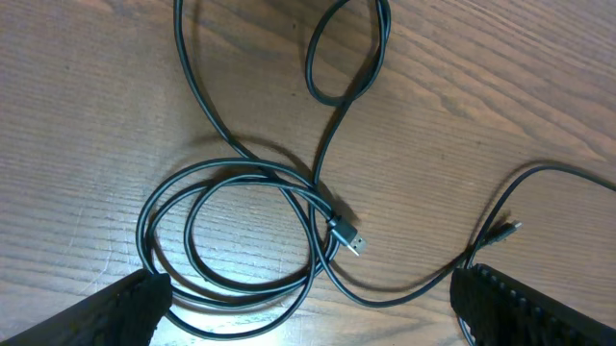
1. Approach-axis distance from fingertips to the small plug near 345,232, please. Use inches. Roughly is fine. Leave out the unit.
5
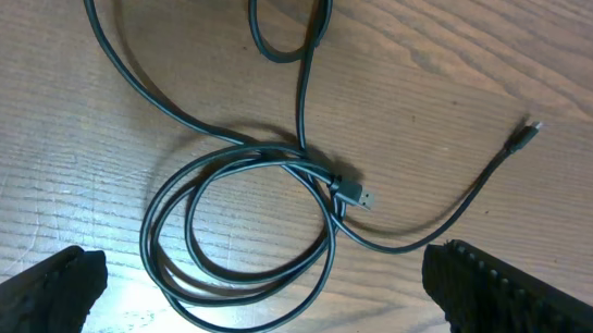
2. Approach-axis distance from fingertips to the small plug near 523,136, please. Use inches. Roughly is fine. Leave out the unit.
7
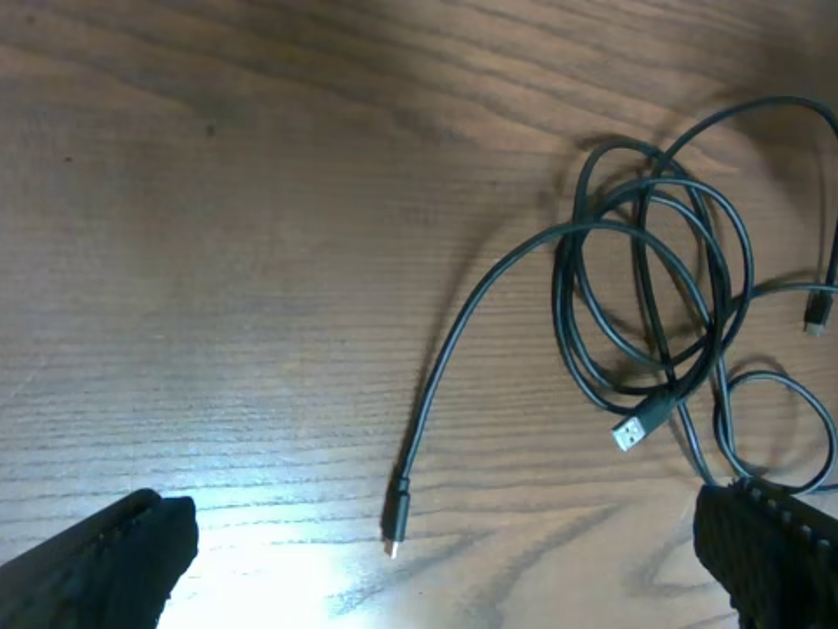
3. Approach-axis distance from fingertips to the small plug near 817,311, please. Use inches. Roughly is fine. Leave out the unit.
10
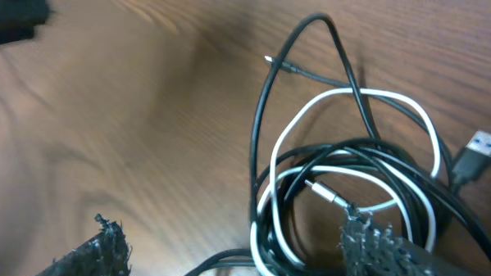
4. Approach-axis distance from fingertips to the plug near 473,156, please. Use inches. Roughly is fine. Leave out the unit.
3
